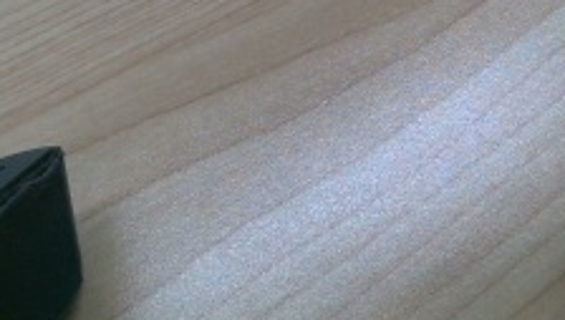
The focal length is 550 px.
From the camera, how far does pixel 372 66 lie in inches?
4.46

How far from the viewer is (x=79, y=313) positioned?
9.5 centimetres

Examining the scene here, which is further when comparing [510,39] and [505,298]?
[510,39]

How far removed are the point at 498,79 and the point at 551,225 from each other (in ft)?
0.105

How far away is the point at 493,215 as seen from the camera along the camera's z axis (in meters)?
0.099

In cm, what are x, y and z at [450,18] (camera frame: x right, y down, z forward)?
(3.6, -3.1, 11.8)

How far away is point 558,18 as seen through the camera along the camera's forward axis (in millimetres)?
117

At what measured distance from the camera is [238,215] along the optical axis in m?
0.101

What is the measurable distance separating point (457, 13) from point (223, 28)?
51 mm

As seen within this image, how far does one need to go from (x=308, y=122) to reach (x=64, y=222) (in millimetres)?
49

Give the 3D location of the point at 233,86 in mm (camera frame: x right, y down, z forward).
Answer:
(-10, -15, 112)

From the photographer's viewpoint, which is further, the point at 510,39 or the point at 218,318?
the point at 510,39

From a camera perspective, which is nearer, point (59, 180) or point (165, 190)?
point (59, 180)

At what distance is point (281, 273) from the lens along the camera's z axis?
9.6 centimetres

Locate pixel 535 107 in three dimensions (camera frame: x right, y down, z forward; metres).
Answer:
(0.051, -0.011, 0.108)

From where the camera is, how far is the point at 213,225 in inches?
3.96

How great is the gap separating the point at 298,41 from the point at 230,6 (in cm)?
1.8

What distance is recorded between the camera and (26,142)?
0.109m

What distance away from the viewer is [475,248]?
0.097m

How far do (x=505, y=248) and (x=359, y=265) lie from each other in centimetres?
2.7
